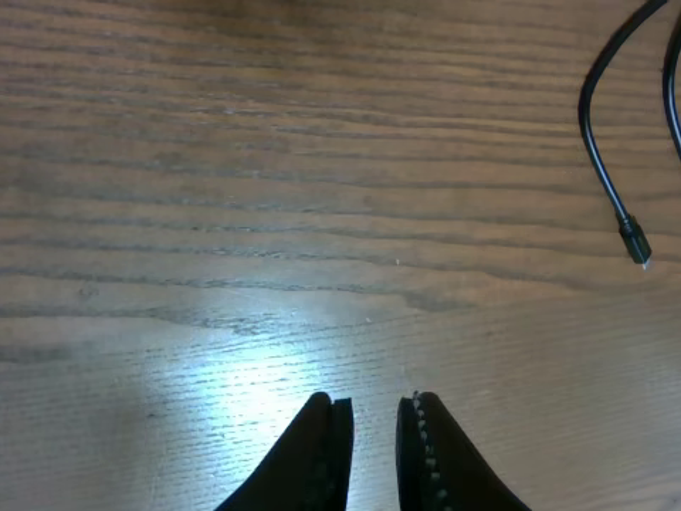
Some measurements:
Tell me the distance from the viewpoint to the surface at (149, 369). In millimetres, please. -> 205 millimetres.
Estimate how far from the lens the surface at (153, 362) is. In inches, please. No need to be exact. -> 8 inches.
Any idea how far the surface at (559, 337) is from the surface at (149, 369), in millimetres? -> 212 millimetres.
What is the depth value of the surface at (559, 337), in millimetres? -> 252 millimetres.
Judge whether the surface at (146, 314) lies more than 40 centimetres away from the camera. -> No.
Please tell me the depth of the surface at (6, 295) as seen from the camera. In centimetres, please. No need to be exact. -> 18 centimetres.
